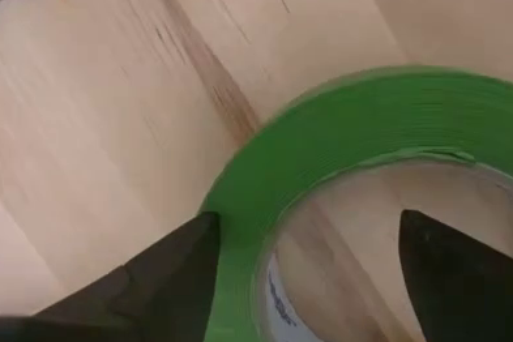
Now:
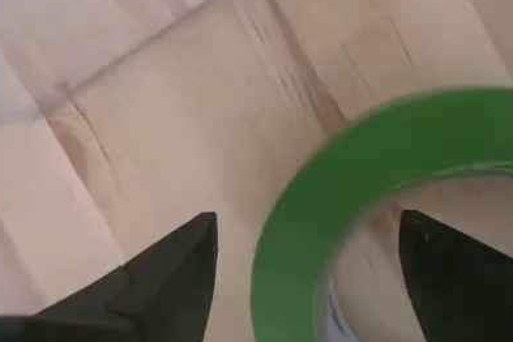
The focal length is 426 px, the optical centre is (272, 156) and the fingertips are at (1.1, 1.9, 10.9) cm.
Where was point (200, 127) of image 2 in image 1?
[79, 86]
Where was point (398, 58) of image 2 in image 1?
[273, 4]
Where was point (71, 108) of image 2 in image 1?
out of view
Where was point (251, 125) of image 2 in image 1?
[131, 83]
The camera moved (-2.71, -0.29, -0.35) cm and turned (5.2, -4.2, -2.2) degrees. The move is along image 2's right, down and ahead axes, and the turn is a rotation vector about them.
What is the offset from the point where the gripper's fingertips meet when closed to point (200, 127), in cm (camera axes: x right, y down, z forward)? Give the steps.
In image 1: (79, 86)
Lens distortion: small
Without the rotation = (79, 86) rotated by (-5.2, 4.2, 2.2) degrees = (119, 120)
Disparity in x = 119 - 200 = -81 px
Pixels from centre = 119 - 272 = -153 px
Depth = (focal length × move right - pixels from centre × move ahead) / disparity = (426 × (-2.71) - (-153) × (-0.35)) / (-81) = (-1154.46 - 53.55) / (-81) = -1208.01 / (-81) = 14.9 cm
Right of the camera = (x - centre x) × depth / focal length = (200 - 272) × 14.9 / 426 = -2.5 cm
Down from the camera = (y - centre y) × depth / focal length = (127 - 156) × 14.9 / 426 = -1.0 cm
Offset = (right, down, depth) - fingertips = (-2.5, -1.0, 14.9) - (1.1, 1.9, 10.9) = (-3.6, -2.9, 4.0) cm
Between the fingers? no
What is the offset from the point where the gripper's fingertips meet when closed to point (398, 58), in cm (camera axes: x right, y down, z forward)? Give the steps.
In image 1: (273, 4)
Lens distortion: small
Without the rotation = (273, 4) rotated by (-5.2, 4.2, 2.2) degrees = (309, 47)
Disparity in x = 309 - 398 = -89 px
Pixels from centre = 309 - 272 = 37 px
Depth = (focal length × move right - pixels from centre × move ahead) / disparity = (426 × (-2.71) - 37 × (-0.35)) / (-89) = (-1154.46 - (-12.95)) / (-89) = -1141.51 / (-89) = 12.8 cm
Right of the camera = (x - centre x) × depth / focal length = (398 - 272) × 12.8 / 426 = 3.8 cm
Down from the camera = (y - centre y) × depth / focal length = (58 - 156) × 12.8 / 426 = -2.9 cm
Offset = (right, down, depth) - fingertips = (3.8, -2.9, 12.8) - (1.1, 1.9, 10.9) = (2.7, -4.8, 1.9) cm
Between the fingers? no
